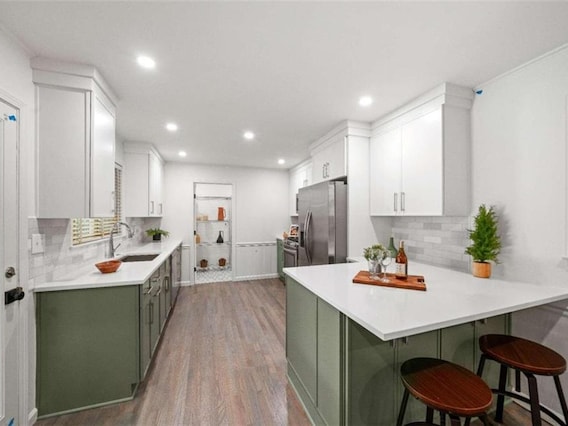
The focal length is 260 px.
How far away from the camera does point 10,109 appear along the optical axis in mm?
1649

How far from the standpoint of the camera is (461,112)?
7.28 ft

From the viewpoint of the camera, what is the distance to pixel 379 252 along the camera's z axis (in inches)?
73.2

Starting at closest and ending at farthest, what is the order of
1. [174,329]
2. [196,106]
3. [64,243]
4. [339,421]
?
[339,421] < [64,243] < [196,106] < [174,329]

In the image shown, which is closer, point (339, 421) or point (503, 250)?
point (339, 421)

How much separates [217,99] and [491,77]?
2.34 meters

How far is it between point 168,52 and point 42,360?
2.27 metres

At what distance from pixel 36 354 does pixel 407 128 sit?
3.52 metres

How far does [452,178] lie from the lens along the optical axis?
86.9 inches

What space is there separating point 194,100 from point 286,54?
45.1 inches

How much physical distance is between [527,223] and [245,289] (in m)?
4.26

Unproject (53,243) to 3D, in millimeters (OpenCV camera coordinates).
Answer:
(-1769, 235, 2092)

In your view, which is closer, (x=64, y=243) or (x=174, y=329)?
(x=64, y=243)

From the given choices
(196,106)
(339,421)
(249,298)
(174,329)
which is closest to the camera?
(339,421)

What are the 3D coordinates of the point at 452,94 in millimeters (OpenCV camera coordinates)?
(1437, -1007, 2136)

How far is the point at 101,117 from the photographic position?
7.04 feet

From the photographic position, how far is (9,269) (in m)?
1.62

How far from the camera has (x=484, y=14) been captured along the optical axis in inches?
52.9

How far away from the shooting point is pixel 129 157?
12.8 ft

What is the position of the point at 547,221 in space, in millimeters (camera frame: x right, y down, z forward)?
(1823, 58, 1704)

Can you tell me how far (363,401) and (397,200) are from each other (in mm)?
1878

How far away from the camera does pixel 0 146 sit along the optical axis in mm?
1583

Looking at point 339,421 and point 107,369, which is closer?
point 339,421
